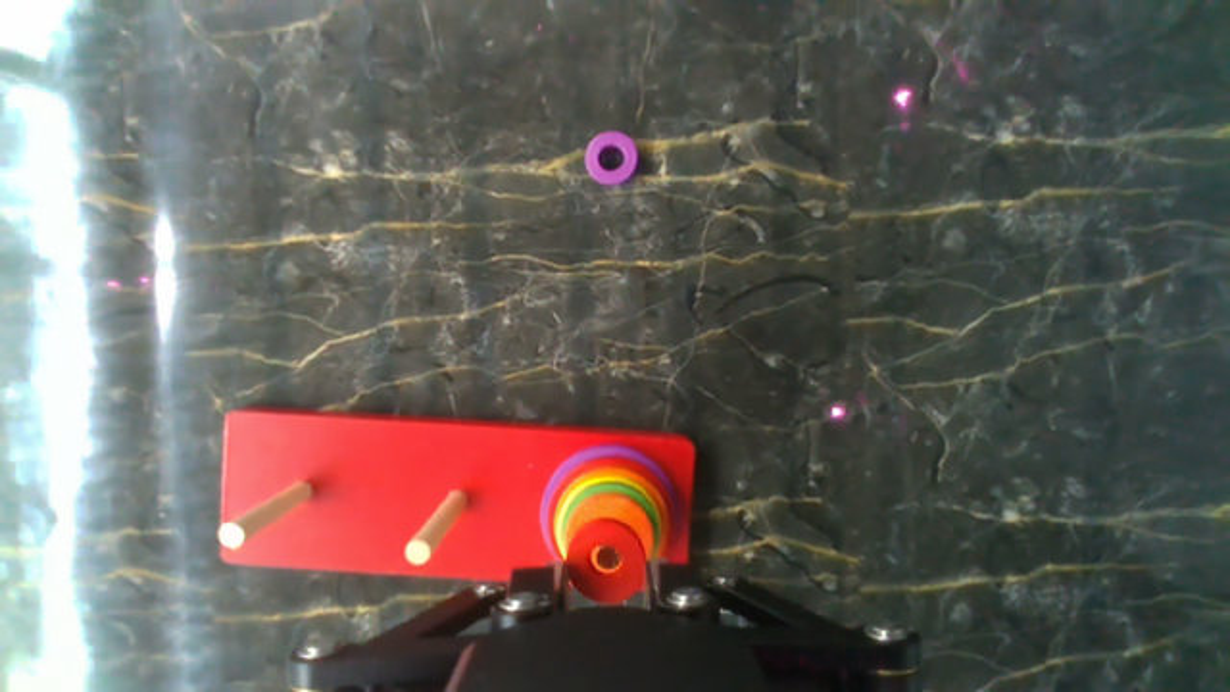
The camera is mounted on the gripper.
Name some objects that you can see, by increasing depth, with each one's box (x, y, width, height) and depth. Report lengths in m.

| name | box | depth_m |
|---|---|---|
| purple ring | [584, 131, 54, 55] | 0.325 |
| red peg board | [219, 409, 477, 172] | 0.329 |

